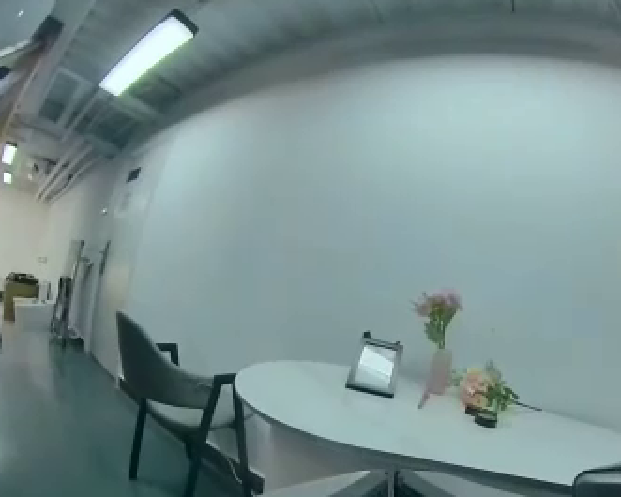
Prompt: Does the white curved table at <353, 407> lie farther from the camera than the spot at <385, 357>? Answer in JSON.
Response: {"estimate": false}

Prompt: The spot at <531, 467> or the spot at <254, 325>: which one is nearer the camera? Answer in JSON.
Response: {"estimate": "spot at <531, 467>"}

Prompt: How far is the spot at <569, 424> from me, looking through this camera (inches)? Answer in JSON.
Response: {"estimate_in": 17.8}

